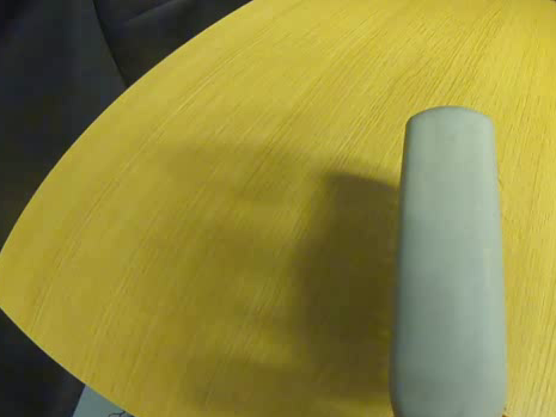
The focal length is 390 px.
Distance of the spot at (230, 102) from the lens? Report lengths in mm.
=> 318 millimetres
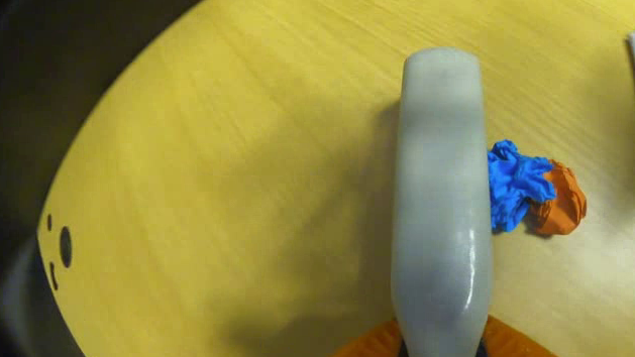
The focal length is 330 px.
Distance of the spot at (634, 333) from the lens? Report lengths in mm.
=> 83 millimetres
